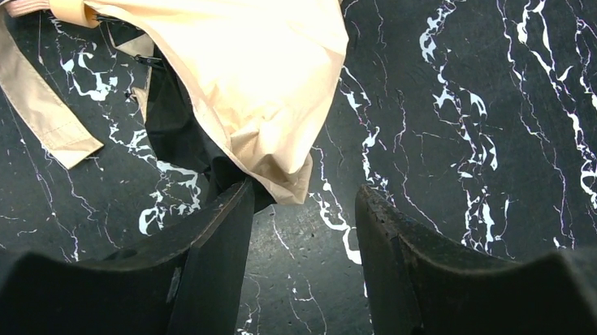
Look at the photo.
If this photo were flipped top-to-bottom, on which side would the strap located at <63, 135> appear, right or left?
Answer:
Left
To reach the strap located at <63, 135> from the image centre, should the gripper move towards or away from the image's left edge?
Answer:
Towards
